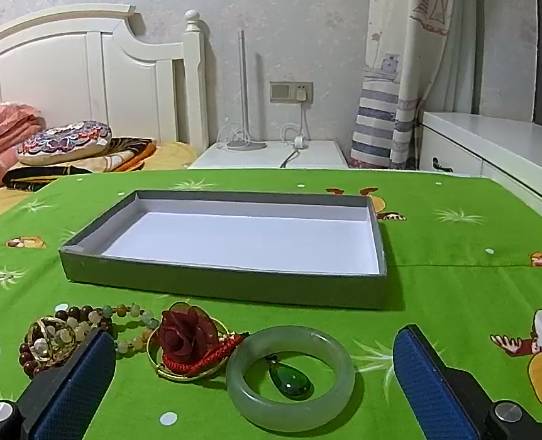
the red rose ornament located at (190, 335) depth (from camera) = 0.234 m
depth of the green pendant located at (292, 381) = 0.222 m
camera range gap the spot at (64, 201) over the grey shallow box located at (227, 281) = 0.242 m
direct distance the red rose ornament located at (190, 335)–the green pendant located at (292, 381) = 0.070 m
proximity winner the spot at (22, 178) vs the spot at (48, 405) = the spot at (48, 405)
